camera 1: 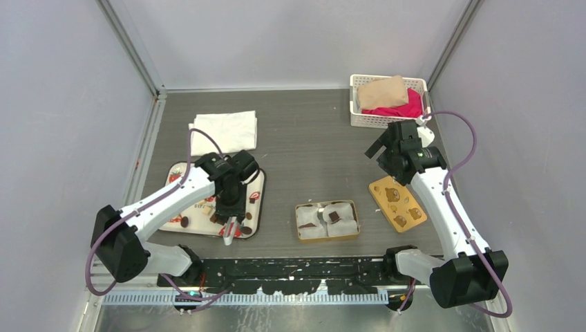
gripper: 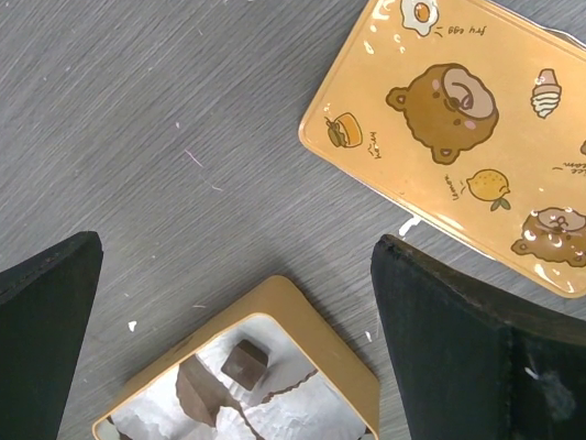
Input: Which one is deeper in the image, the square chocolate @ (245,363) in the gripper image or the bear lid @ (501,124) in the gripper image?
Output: That's the square chocolate.
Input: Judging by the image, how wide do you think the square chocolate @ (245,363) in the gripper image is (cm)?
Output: roughly 2.8 cm
